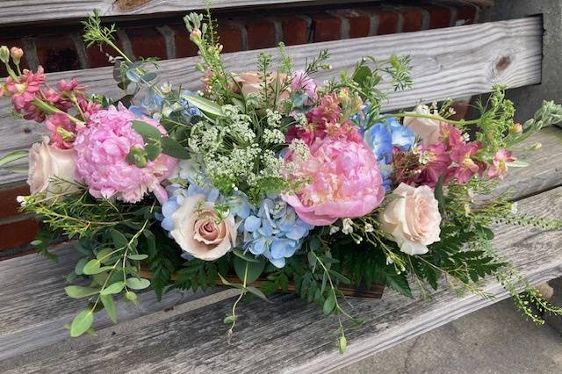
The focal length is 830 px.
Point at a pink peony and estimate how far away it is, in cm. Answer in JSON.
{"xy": [336, 182], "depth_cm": 97.1}
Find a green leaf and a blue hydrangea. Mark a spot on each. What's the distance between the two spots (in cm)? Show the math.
Green leaf: pixel (205, 104), depth ≈ 100.3 cm
Blue hydrangea: pixel (274, 231), depth ≈ 100.6 cm
Gap across the image ≈ 17.4 cm
Depth gap = 100.6 - 100.3 = 0.3 cm
Straight-line distance = √(gap across the image² + depth gap²) = √(17.4² + 0.3²) = 17.4 cm
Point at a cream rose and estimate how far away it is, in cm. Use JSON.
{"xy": [413, 219], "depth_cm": 99.6}
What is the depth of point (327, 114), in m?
1.011
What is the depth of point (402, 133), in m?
1.065
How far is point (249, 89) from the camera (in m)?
1.068
